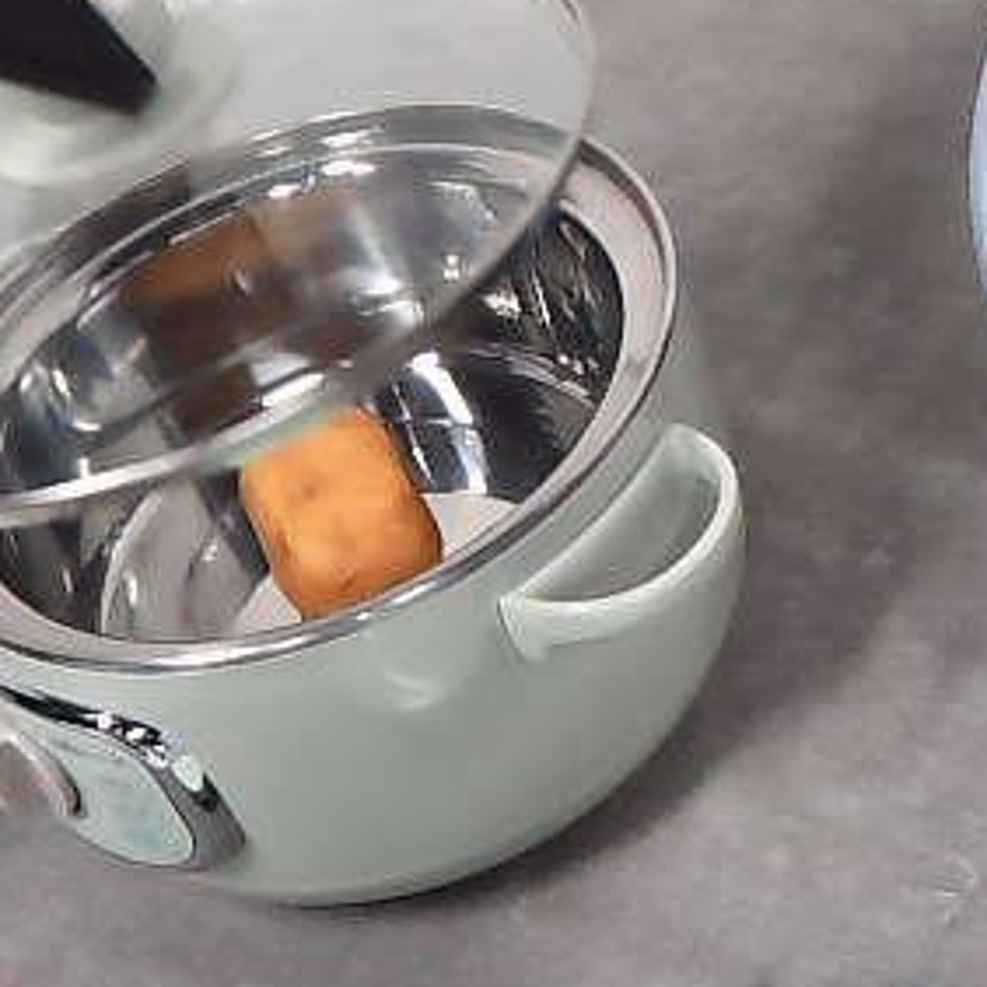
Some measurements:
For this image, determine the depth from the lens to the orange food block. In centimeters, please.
47.2 cm
